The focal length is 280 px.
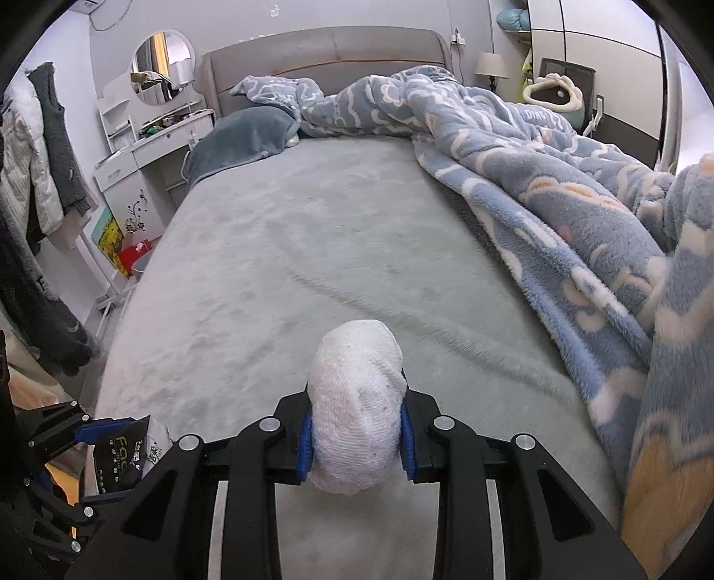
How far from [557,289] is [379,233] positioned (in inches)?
8.03

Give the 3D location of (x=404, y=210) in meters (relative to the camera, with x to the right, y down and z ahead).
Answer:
(0.064, -0.121, 0.352)

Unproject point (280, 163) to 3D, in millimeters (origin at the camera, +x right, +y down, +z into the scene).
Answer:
(-195, -352, 626)

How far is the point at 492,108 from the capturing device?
1.719 feet

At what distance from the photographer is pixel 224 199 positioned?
491mm

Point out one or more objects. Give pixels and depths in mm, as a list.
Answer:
- blue patterned blanket (557, 200): 196 mm
- white vanity table (147, 147): 969 mm
- grey bed sheet (290, 249): 312 mm
- white rolled sock (357, 410): 78 mm

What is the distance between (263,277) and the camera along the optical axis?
0.280m

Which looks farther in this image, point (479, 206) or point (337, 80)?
point (337, 80)

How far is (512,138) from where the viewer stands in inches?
14.93

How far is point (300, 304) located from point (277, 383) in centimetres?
8.0

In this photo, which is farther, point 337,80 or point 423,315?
point 337,80

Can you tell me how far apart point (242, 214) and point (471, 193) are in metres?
0.348

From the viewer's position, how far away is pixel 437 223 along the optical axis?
0.320 m

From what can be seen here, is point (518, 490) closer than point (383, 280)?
Yes

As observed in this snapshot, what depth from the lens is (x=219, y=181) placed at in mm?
614

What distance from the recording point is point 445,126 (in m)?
0.373

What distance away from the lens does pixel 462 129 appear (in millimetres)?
352

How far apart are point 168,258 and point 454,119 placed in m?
0.522
